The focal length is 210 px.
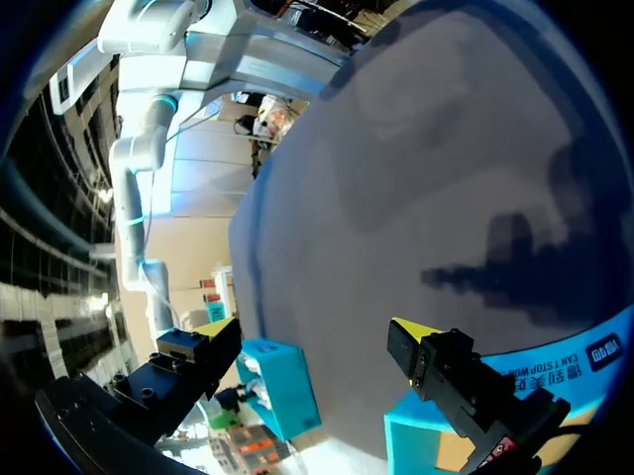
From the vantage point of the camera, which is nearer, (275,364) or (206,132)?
(275,364)

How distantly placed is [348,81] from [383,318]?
502 millimetres

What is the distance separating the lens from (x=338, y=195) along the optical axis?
422 mm

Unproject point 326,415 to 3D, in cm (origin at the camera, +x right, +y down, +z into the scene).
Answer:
(3.4, 51.6, 46.7)

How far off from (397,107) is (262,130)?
2563 mm

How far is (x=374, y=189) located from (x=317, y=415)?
2.166 ft

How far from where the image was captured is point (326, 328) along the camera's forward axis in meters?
0.464

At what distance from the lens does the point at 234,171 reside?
8.363ft

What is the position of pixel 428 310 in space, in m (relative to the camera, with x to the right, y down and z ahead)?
(0.168, 0.101, 0.268)

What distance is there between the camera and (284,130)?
2107 millimetres

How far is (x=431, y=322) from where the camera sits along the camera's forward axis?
0.858 feet

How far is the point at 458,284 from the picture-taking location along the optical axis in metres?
0.231

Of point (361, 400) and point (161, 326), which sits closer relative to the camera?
point (361, 400)

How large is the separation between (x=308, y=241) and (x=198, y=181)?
2353 mm

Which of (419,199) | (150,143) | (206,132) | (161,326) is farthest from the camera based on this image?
(206,132)

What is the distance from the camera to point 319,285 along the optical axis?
0.483 m

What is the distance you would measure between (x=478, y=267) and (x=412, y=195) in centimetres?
14.6

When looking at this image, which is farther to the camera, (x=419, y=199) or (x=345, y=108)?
(x=345, y=108)

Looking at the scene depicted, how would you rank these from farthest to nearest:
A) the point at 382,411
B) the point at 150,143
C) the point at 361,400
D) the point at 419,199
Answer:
the point at 150,143
the point at 361,400
the point at 382,411
the point at 419,199

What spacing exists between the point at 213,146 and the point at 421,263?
2939 millimetres

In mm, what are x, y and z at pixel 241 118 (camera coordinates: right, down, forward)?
(-1025, -1725, 2408)

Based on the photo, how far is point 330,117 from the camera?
42.7 cm

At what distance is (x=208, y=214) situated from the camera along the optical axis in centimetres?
220.1
